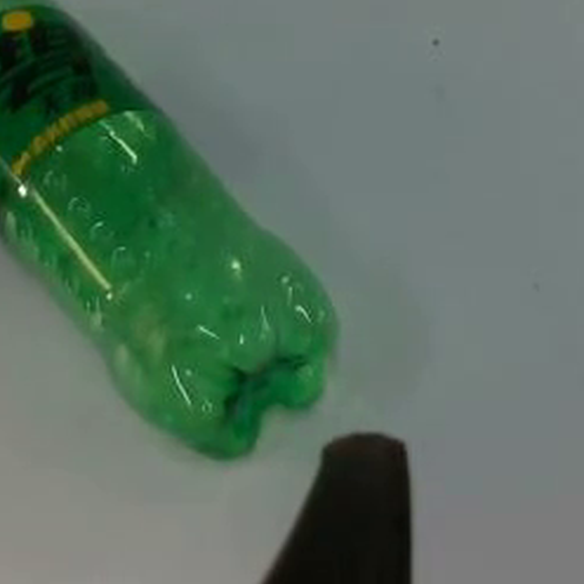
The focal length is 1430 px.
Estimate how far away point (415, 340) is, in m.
0.450
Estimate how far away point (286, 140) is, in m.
0.505
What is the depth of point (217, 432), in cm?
41.2
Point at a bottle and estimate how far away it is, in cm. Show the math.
Location: (206, 312)
Edge pixels: (7, 245), (154, 109)
Apparent size = √((154 - 7)² + (245 - 109)²) = 200 px
Real size ≈ 6.2 cm
Distance = focal length × real size / apparent size = 1430 × 6.2 / 200 = 44.3 cm
